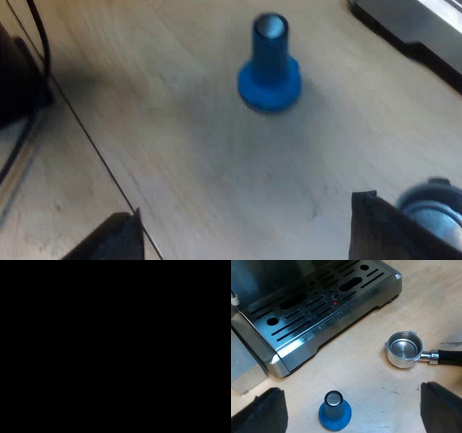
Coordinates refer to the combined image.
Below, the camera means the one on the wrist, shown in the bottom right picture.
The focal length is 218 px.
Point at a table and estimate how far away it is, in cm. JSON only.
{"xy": [375, 393], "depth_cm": 36.2}
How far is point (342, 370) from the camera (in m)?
0.39
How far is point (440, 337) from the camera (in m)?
0.43
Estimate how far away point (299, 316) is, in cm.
37.5
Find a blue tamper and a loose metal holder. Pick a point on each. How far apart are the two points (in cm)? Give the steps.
Blue tamper: pixel (335, 411), depth ~ 29.1 cm
Loose metal holder: pixel (405, 348), depth ~ 39.0 cm
Difference across the image ~ 14.5 cm
Depth difference = 39.0 - 29.1 = 9.9 cm
Distance = sqrt(difference across the image**2 + depth difference**2) = sqrt(14.5**2 + 9.9**2) = 17.6 cm
